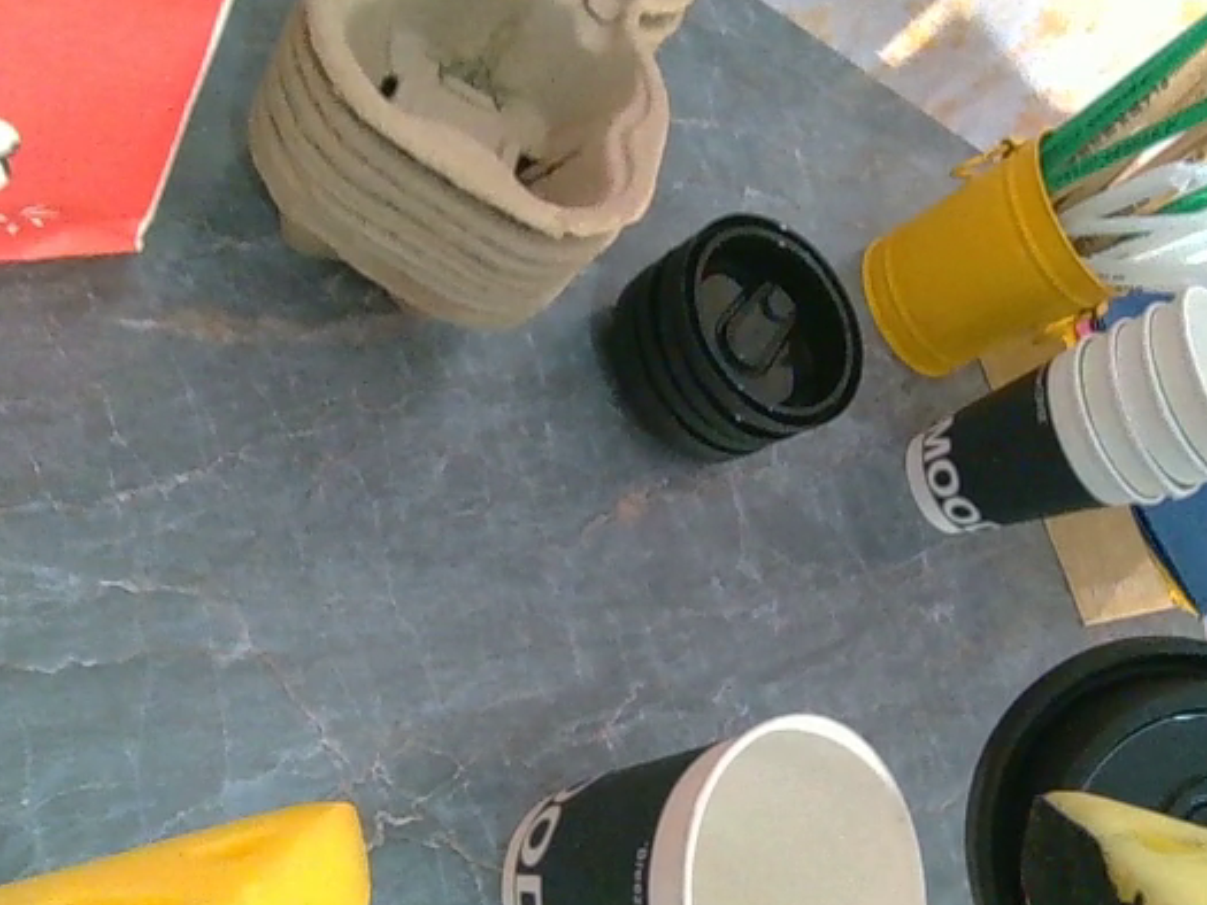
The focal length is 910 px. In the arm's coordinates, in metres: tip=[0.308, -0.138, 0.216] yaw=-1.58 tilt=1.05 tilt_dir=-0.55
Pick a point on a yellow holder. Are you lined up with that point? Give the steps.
Yellow holder: at (982, 272)
Spot straight below the gripper: (185, 865)
Gap right in the image ≈ 0.310 m
Gap up in the image ≈ 0.292 m
Image right, in the arm's axes = (cos(yaw), sin(yaw)) = (cos(-1.58), sin(-1.58)) = (-0.009, -1.000)
Image up, in the arm's axes = (-sin(yaw), cos(yaw)) = (1.000, -0.009)
Move = gap right * image right + gap up * image up = 0.310 * (-0.009, -1.000) + 0.292 * (1.000, -0.009) = (0.289, -0.313) m
New position = tip + move = (0.308, -0.138) + (0.289, -0.313) = (0.597, -0.451) m
Distance to move = sqrt(0.289^2 + (-0.313)^2) = 0.426 m
Lined up (within 0.02 m)? 0.426 >= 0.02, so no
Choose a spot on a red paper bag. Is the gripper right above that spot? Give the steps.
Red paper bag: at (79, 49)
Spot straight below the gripper: (185, 865)
Gap right in the image ≈ -0.072 m
Gap up in the image ≈ 0.157 m
Image right, in the arm's axes = (cos(yaw), sin(yaw)) = (cos(-1.58), sin(-1.58)) = (-0.009, -1.000)
Image up, in the arm's axes = (-sin(yaw), cos(yaw)) = (1.000, -0.009)
Move = gap right * image right + gap up * image up = -0.072 * (-0.009, -1.000) + 0.157 * (1.000, -0.009) = (0.158, 0.071) m
New position = tip + move = (0.308, -0.138) + (0.158, 0.071) = (0.466, -0.067) m
Distance to move = sqrt(0.158^2 + 0.071^2) = 0.173 m
Lined up (within 0.02 m)? 0.173 >= 0.02, so no
